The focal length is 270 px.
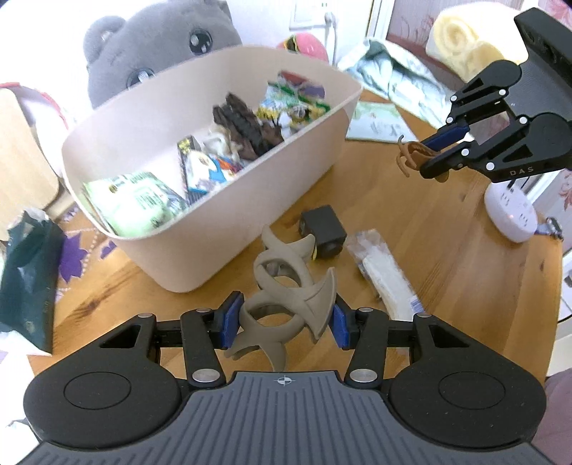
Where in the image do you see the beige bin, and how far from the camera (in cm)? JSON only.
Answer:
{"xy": [286, 186], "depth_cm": 23.1}

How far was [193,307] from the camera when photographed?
229 millimetres

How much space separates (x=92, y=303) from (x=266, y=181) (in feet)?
0.715

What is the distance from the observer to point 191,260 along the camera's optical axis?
18.1 cm

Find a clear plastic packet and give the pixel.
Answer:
[386,275]

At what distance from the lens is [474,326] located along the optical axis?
0.227 metres

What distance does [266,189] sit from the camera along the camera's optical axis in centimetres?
20.0

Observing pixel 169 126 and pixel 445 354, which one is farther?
pixel 169 126

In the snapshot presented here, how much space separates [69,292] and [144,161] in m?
0.184

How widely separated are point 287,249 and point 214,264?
0.294 feet

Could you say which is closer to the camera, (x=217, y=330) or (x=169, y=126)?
(x=217, y=330)

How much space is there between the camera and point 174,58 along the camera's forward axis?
11.05 inches

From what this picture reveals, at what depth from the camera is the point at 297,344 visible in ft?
0.710

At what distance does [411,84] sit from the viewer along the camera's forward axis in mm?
566

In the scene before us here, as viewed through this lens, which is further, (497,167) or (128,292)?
(128,292)

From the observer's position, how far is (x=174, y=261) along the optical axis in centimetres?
16.8

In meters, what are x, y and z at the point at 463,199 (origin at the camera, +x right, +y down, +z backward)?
(0.263, -0.047, -0.332)

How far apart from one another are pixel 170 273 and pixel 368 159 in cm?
29.7

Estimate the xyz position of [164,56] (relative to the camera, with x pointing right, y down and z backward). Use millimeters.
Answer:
(-157, -226, -267)

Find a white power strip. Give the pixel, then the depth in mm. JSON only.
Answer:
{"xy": [511, 215], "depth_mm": 279}

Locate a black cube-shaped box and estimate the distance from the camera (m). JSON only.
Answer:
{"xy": [324, 229], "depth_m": 0.247}
